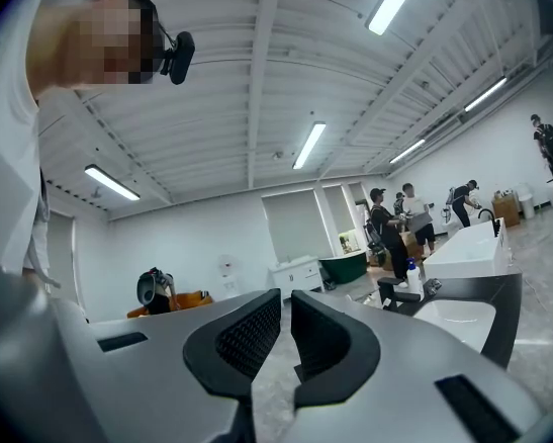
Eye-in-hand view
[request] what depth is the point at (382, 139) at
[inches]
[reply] 113.6 in
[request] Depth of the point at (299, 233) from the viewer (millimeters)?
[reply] 3819 mm
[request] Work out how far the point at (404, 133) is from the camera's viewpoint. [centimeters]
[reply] 268.8 cm
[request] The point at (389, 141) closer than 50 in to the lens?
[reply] No
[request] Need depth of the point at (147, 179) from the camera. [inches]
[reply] 88.2 in
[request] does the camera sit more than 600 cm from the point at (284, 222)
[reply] No
